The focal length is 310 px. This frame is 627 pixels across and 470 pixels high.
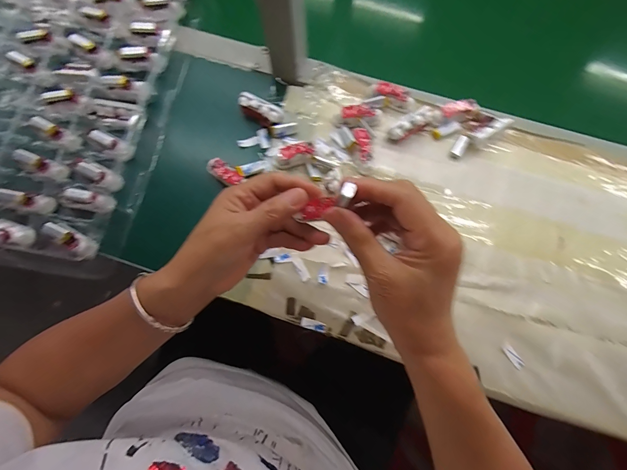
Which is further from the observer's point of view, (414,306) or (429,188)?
(429,188)

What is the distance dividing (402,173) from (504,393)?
270 mm

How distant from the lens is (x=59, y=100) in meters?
0.393

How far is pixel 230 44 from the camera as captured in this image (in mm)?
429

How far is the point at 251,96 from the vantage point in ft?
1.304

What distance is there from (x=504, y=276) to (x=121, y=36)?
1.924 ft

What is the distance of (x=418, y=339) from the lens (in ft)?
0.687

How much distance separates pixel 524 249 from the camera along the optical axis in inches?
14.34

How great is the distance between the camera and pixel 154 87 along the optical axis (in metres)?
0.399

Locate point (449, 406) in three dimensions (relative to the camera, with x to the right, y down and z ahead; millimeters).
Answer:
(102, 129, 230)

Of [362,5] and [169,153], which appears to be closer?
[169,153]

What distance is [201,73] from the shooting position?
431 mm

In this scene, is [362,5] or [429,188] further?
[362,5]

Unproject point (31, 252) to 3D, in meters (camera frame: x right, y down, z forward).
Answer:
(-0.311, 0.019, 0.339)

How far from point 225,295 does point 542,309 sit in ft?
1.178

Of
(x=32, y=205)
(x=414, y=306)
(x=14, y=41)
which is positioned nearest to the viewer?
(x=414, y=306)

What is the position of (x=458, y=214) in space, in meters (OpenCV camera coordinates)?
(0.178, -0.025, 0.376)

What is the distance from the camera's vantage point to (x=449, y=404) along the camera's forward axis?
229 millimetres

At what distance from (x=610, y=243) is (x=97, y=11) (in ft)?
2.382

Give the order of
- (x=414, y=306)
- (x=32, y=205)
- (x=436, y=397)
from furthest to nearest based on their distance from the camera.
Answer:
(x=32, y=205) → (x=436, y=397) → (x=414, y=306)

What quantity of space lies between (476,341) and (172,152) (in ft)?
1.425

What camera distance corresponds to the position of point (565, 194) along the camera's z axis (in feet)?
1.257

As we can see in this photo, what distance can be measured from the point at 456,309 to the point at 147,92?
0.461 m
